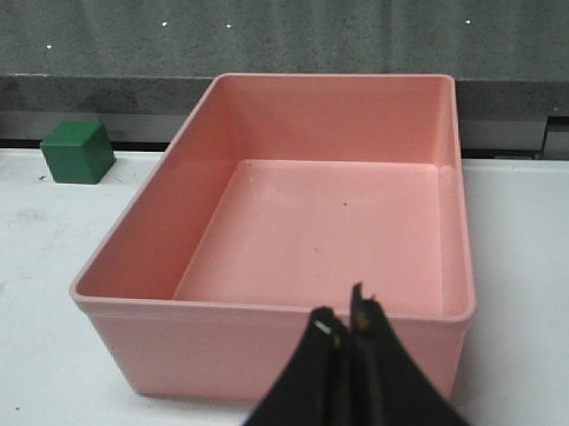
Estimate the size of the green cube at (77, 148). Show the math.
Physical size ≈ 6.7 cm
Opposite edges: (77, 121), (77, 182)
Size in pixels = 182 − 121 = 61 px
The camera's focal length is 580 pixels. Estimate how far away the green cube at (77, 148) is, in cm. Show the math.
Distance from the camera = focal length × physical size / size in pixels = 580 × 6.7 / 61 = 63.7 cm
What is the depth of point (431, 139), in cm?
61.0
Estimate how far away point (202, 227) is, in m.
0.542
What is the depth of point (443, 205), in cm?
52.4
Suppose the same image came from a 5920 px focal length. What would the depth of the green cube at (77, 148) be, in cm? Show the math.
Distance from the camera = focal length × physical size / size in pixels = 5920 × 6.7 / 61 = 650.2 cm
